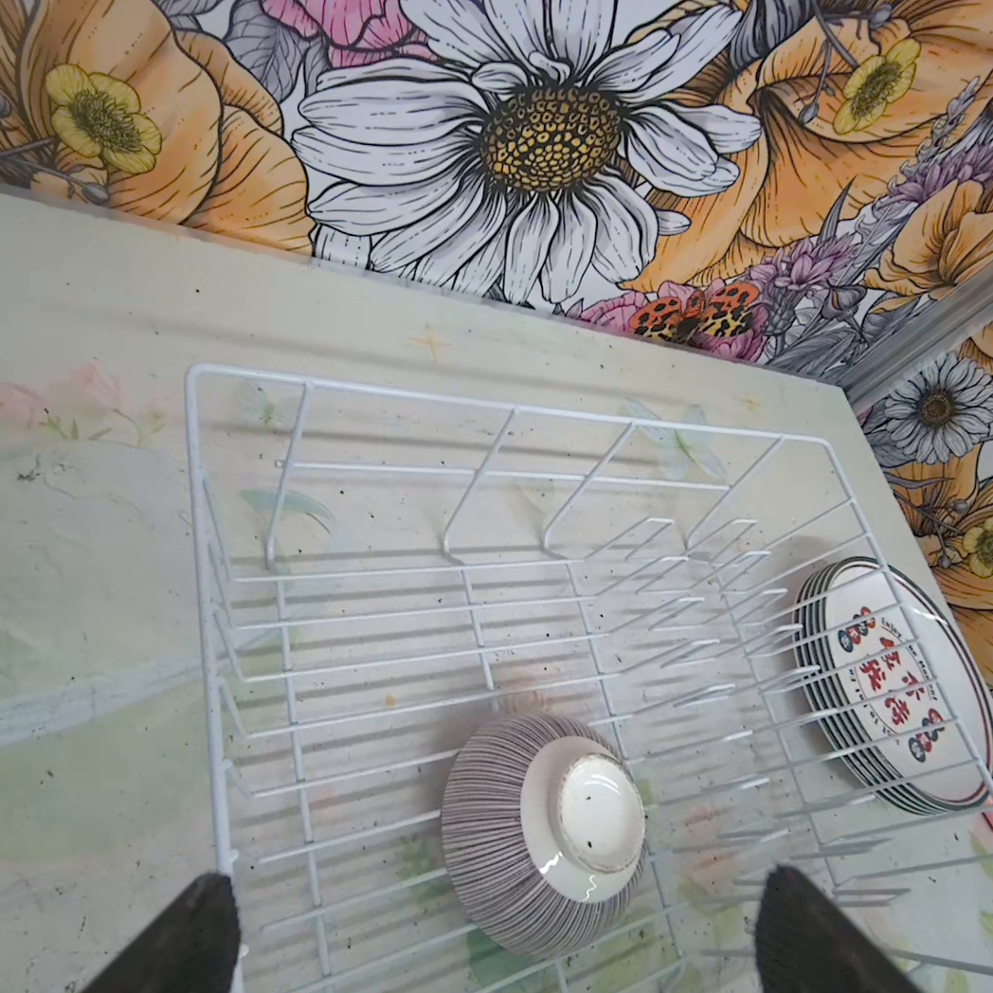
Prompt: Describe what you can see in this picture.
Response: A white wire rack holding an upside-down striped bowl stands on a pale, faintly patterned surface, with a stack of white dishes at the right and a colourful floral wall behind.

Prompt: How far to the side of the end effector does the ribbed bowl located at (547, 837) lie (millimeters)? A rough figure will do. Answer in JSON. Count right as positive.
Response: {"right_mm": 23}

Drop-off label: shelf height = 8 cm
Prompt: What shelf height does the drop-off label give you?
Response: The label gives a shelf height of 8 cm.

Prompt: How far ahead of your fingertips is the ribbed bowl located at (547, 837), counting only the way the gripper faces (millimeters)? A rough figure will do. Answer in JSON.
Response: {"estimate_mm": 142}

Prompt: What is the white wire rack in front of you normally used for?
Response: Draining and drying dishes

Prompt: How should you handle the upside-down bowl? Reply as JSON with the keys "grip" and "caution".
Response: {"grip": "Close gently on the raised foot ring at the base", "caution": "It looks smooth and breakable, so use light force and don't knock it against the wires"}

